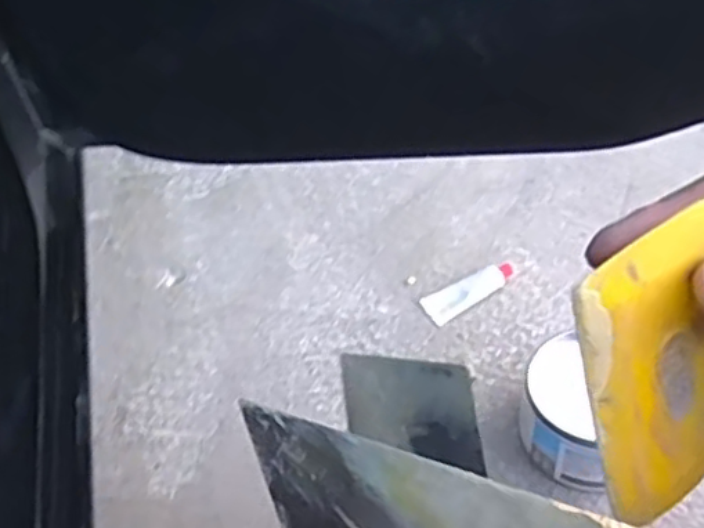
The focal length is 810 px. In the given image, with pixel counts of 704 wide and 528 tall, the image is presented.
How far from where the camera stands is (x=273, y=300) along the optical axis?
42.08 inches

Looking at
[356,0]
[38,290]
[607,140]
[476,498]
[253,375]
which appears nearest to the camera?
[476,498]

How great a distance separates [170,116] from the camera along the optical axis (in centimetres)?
53.0

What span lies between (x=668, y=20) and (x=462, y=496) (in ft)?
1.036

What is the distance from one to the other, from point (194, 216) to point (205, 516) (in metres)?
0.489

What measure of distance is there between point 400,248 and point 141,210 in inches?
15.61

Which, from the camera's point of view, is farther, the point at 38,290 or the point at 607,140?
the point at 38,290

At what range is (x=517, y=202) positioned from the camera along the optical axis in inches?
45.58

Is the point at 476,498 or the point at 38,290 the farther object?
the point at 38,290

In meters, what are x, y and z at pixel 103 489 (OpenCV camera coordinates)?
(-0.282, 0.257, 0.911)

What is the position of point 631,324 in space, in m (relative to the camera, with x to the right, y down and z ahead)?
(0.078, 0.017, 0.226)

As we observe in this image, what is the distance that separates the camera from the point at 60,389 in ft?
2.015

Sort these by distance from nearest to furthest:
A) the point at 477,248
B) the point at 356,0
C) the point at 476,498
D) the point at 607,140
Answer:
the point at 476,498 → the point at 356,0 → the point at 607,140 → the point at 477,248

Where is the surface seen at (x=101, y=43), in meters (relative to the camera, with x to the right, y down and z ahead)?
(-0.155, -0.136, 0.497)

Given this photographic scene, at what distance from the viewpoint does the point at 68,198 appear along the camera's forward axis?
2.543 feet

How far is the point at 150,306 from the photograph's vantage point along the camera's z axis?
42.52 inches

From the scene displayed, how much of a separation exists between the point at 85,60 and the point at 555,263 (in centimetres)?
72.9

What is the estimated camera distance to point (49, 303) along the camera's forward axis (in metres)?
0.666

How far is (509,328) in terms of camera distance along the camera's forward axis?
39.66 inches

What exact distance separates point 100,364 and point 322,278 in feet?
1.020

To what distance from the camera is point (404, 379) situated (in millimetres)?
372

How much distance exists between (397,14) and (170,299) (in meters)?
0.719

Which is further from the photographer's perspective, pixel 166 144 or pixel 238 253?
pixel 238 253
